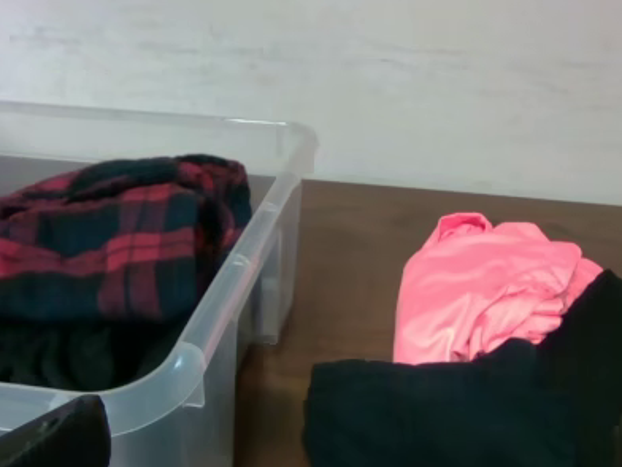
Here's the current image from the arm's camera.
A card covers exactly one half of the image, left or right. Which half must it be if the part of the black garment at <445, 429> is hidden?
right
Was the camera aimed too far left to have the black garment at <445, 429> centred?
yes
